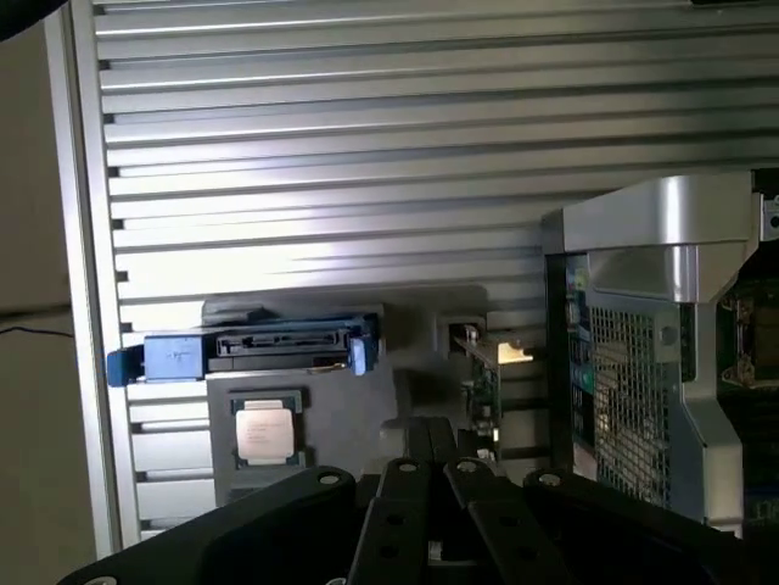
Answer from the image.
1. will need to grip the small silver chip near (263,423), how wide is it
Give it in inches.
I'd put it at 1.7 in.
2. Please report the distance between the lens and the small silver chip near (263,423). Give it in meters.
The small silver chip near (263,423) sits about 0.355 m away.
